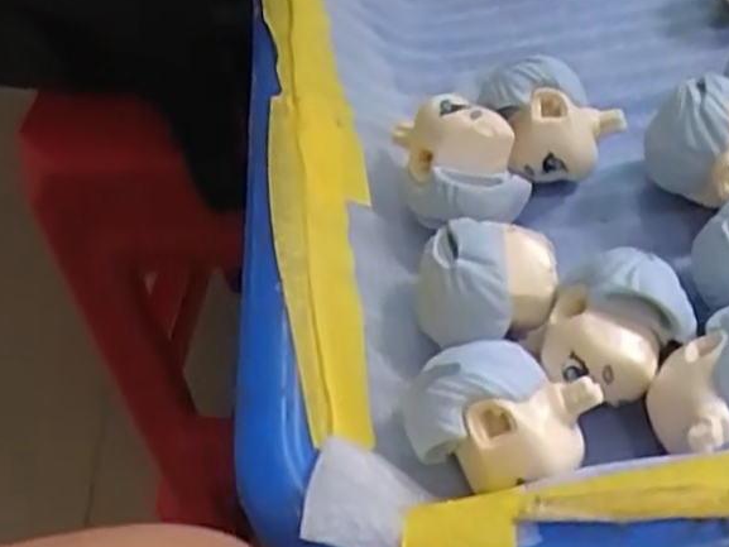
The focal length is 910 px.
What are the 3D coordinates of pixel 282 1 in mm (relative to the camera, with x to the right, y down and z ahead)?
(-18, -61, 208)

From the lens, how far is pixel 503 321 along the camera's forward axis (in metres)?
0.152

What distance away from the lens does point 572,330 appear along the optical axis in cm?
14.9

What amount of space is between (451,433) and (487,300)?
2.4cm

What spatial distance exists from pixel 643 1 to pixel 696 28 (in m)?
0.015

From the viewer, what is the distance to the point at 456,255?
0.152 metres

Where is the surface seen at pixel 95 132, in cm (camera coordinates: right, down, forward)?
(-18.4, -9.8, 65.0)

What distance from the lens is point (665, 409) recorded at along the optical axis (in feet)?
0.459

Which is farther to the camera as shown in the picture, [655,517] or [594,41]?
[594,41]

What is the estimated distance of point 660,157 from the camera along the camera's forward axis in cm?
17.5

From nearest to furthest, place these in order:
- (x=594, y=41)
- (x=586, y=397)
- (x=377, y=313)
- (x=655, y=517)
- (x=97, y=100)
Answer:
(x=655, y=517) < (x=586, y=397) < (x=377, y=313) < (x=594, y=41) < (x=97, y=100)

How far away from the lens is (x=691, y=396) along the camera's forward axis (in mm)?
137

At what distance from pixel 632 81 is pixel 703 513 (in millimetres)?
118

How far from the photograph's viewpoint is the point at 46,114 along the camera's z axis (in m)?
0.653

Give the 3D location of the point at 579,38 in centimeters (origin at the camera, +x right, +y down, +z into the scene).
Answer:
(5.3, -5.8, 21.9)

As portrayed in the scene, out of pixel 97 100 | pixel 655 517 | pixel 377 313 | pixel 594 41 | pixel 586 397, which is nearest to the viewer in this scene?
pixel 655 517

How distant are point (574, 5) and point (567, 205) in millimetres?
68

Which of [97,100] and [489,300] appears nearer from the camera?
[489,300]

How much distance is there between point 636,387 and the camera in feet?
0.479

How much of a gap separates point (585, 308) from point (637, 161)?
0.182ft

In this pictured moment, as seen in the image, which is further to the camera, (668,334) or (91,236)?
(91,236)

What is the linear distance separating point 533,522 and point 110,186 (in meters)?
0.587

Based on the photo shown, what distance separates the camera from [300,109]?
0.593ft
